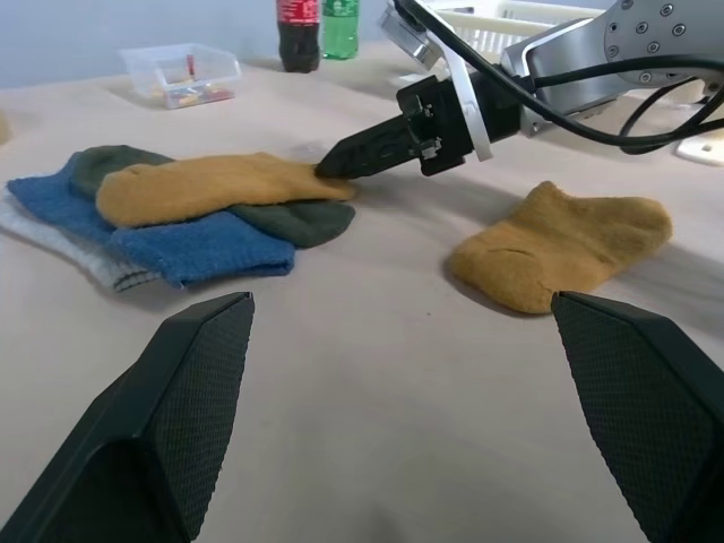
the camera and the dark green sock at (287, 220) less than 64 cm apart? yes
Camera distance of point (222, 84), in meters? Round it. 0.52 m
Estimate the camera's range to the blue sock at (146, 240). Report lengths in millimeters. 214 mm
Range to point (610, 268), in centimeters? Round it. 25 cm
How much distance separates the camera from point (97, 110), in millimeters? 470 mm
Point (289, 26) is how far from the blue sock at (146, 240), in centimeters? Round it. 51 cm
